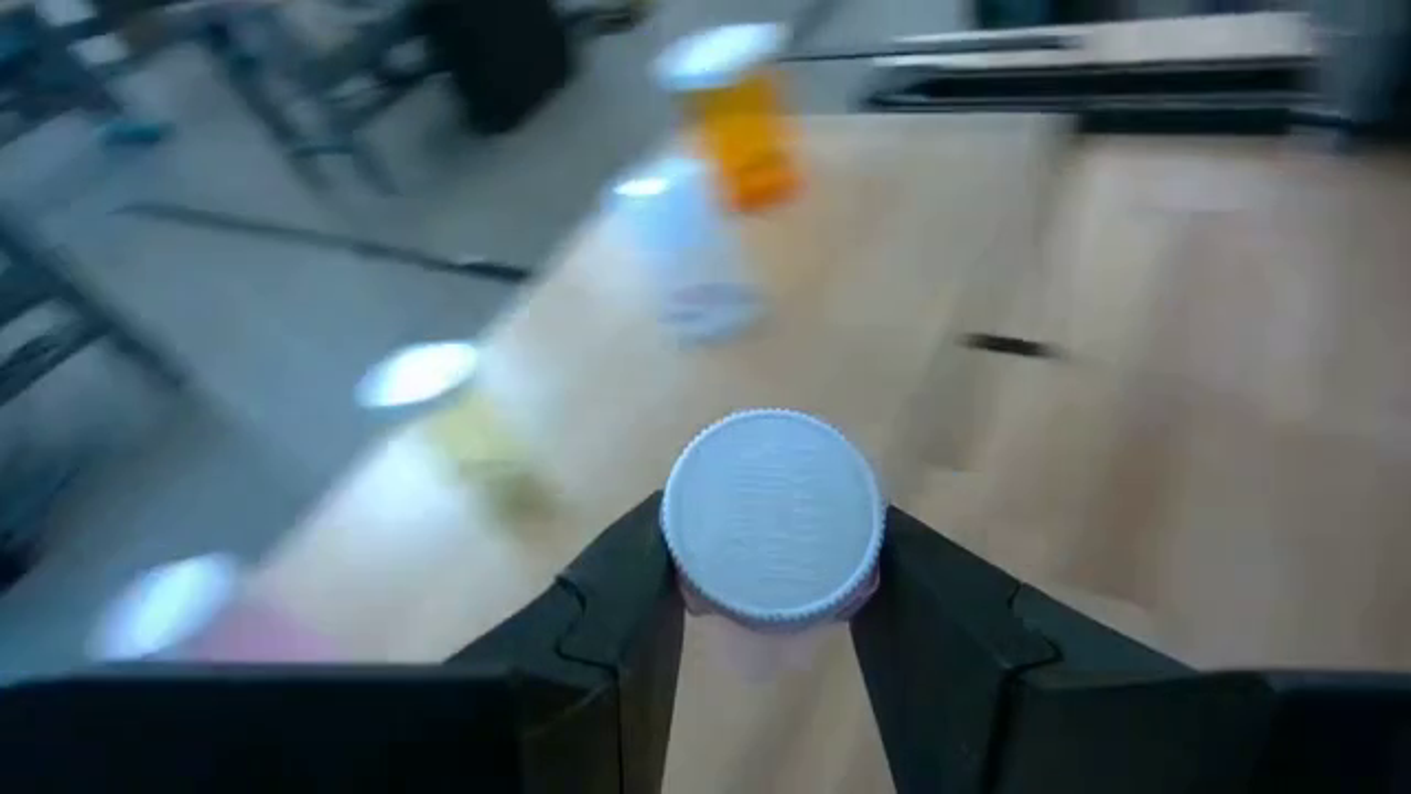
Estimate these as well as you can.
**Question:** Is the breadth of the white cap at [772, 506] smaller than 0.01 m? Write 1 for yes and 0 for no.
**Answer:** 0

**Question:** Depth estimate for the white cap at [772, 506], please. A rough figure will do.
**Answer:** Somewhere near 8 cm.

